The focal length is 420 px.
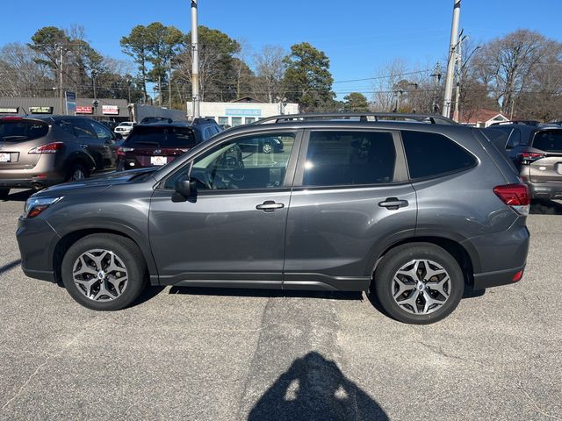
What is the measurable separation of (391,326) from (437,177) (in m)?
1.36

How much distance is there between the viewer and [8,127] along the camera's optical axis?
25.9 feet

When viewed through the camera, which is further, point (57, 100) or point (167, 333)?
point (57, 100)

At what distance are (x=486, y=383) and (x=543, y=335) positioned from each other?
1042 mm

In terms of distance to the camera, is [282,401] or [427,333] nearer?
[282,401]

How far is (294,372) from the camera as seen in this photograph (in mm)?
2979

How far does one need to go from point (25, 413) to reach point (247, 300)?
81.2 inches

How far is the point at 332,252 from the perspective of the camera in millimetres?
3580

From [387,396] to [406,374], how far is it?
1.00 ft

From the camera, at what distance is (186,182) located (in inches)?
137

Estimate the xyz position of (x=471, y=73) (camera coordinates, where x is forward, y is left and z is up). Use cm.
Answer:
(5388, -2473, 1780)

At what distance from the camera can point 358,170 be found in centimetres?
363

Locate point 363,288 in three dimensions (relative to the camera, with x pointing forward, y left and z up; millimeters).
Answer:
(3689, -728, -697)

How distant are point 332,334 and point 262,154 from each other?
5.64 feet

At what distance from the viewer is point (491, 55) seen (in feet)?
205

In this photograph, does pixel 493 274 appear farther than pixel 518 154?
No

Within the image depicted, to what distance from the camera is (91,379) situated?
9.42ft

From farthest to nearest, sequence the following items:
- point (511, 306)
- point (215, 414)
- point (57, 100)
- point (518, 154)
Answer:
point (57, 100), point (518, 154), point (511, 306), point (215, 414)

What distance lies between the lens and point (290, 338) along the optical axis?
11.3 ft

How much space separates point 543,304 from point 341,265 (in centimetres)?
222

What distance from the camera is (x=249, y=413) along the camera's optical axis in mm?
2543

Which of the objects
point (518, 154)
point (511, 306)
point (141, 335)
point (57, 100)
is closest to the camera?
point (141, 335)

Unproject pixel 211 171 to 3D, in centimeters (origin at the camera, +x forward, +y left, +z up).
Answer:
(380, 64, 36)
